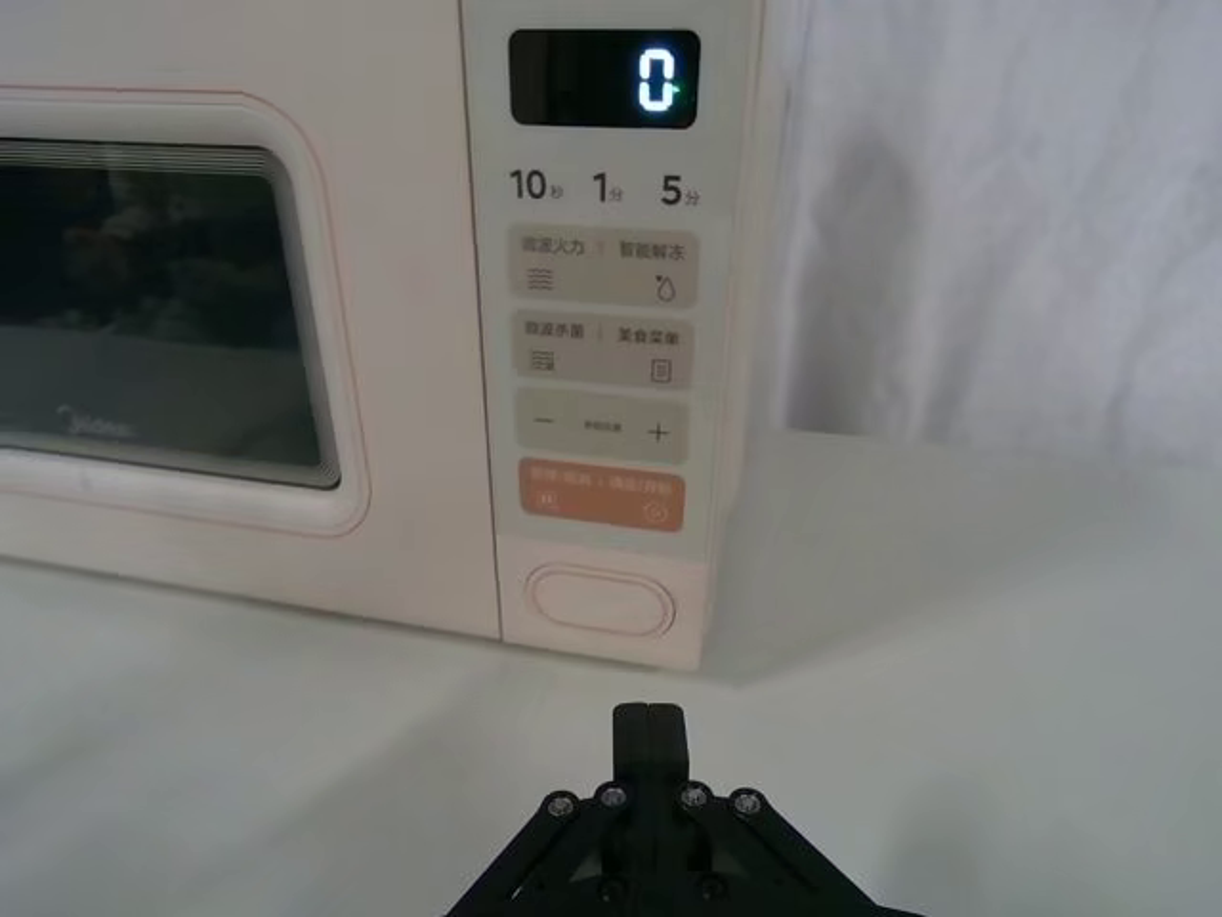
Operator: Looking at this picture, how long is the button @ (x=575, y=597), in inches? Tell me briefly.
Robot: The estimate for the length of the button @ (x=575, y=597) is 2.3in.
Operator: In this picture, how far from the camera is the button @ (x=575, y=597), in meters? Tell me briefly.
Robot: The button @ (x=575, y=597) sits 0.286m from the camera.
